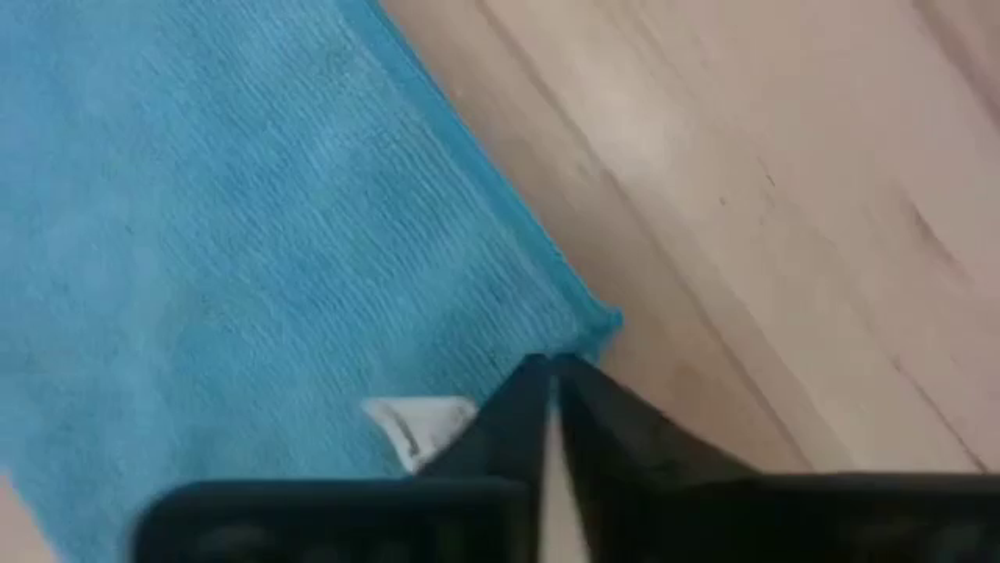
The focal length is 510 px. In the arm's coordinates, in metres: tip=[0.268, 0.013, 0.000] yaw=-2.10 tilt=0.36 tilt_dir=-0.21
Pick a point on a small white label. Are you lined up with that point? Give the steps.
Small white label: at (417, 423)
Spot straight below the gripper: (550, 360)
Gap right in the image: about -0.033 m
Gap up in the image: about -0.016 m
Image right, in the arm's axes = (cos(yaw), sin(yaw)) = (cos(-2.10), sin(-2.10)) = (-0.505, -0.863)
Image up, in the arm's axes = (-sin(yaw), cos(yaw)) = (0.863, -0.505)
Move = gap right * image right + gap up * image up = -0.033 * (-0.505, -0.863) + (-0.016) * (0.863, -0.505) = (0.003, 0.037) m
Goal = tip + move = (0.268, 0.013) + (0.003, 0.037) = (0.271, 0.050) m
Distance to move = sqrt(0.003^2 + 0.037^2) = 0.037 m
Lined up (within 0.02 m)? 0.037 >= 0.02, so no
